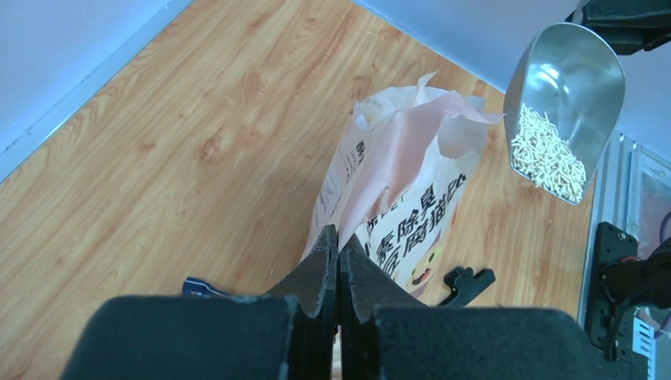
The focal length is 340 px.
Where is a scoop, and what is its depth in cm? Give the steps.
Position in the image: (566, 82)
Opposite edges: (509, 84), (614, 126)
Apparent size = √((614 − 509)² + (126 − 84)²) = 113 px
True size ≈ 8.1 cm
Distance from the camera = focal length × true size ÷ apparent size = 340 × 8.1 ÷ 113 = 24.4 cm
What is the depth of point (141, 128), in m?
0.41
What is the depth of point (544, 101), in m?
0.25
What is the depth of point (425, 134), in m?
0.14
